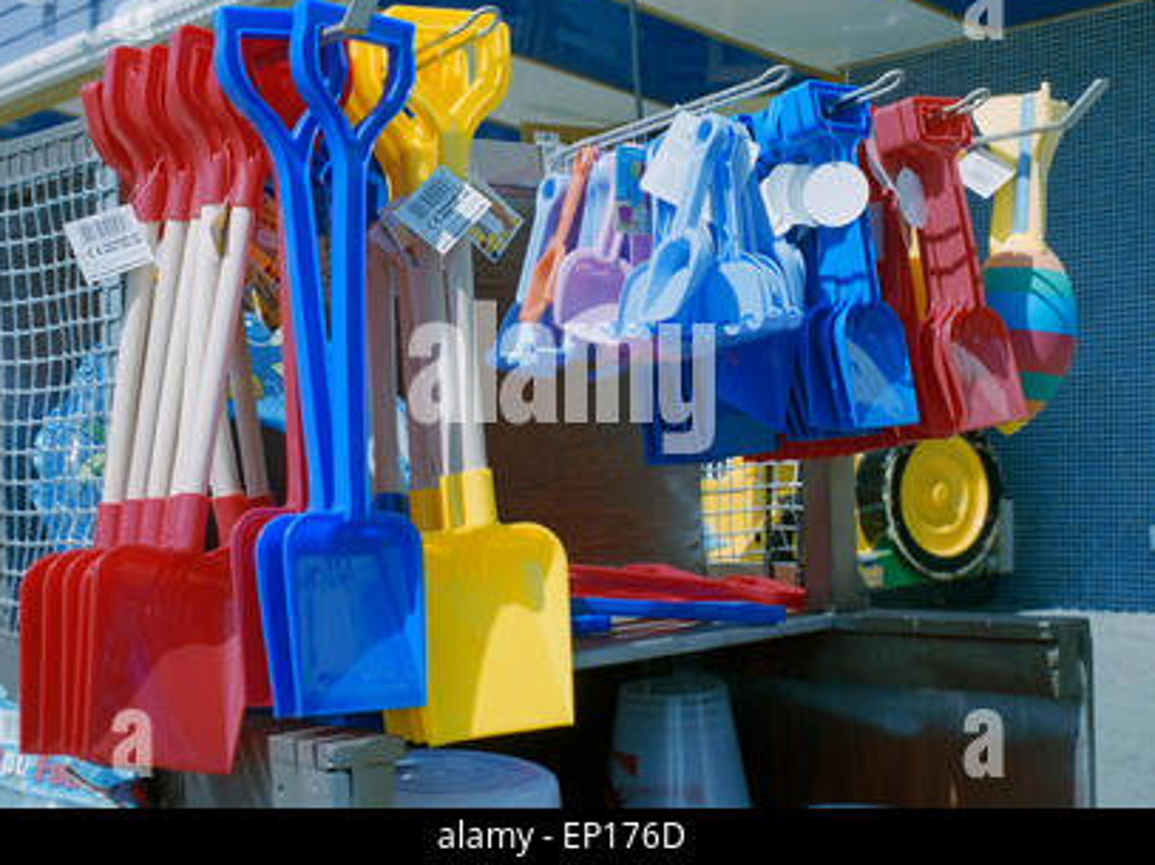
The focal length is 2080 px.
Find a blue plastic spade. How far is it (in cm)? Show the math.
Position in the image: (347, 534)
Opposite edges: (341, 7), (358, 710)
Size in the image = √((358 − 341)² + (710 − 7)²) = 703 px
Real size ≈ 71.5 cm
Depth = focal length × real size / size in the image = 2080 × 71.5 / 703 = 211.6 cm
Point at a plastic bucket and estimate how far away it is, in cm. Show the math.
Position in the image: (472, 781)
Opposite edges: (395, 775), (557, 787)
Size in the image = √((557 − 395)² + (787 − 775)²) = 162 px
Real size ≈ 18.6 cm
Depth = focal length × real size / size in the image = 2080 × 18.6 / 162 = 238.8 cm
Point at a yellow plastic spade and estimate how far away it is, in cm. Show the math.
Position in the image: (483, 551)
Opposite edges: (455, 12), (495, 733)
Size in the image = √((495 − 455)² + (733 − 12)²) = 722 px
Real size ≈ 77.5 cm
Depth = focal length × real size / size in the image = 2080 × 77.5 / 722 = 223.3 cm
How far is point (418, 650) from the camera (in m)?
2.14
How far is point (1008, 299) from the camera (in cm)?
273.4
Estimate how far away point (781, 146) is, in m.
2.55
